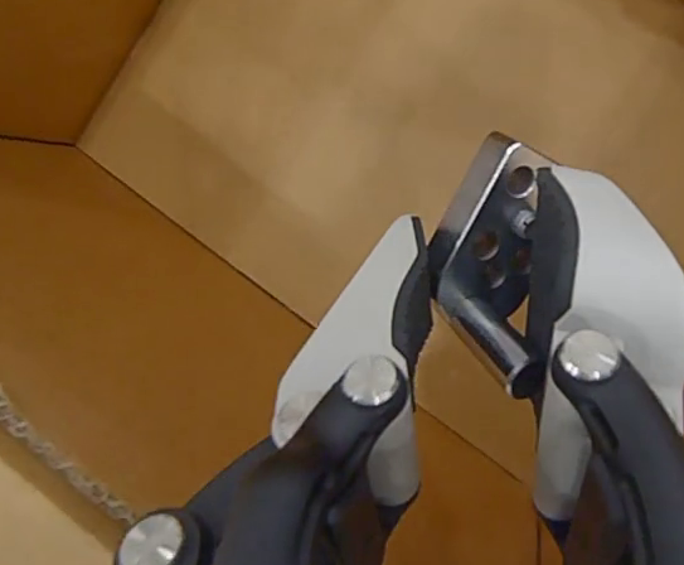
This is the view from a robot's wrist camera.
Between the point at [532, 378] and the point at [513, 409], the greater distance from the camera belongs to the point at [513, 409].
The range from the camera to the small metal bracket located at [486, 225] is 12.1 cm.
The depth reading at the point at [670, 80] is 23.6 cm.
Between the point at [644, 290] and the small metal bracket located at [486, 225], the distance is 4.0 cm.
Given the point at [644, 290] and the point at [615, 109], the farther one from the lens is the point at [615, 109].
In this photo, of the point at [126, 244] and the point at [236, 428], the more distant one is the point at [126, 244].
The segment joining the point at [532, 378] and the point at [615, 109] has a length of 18.9 cm.
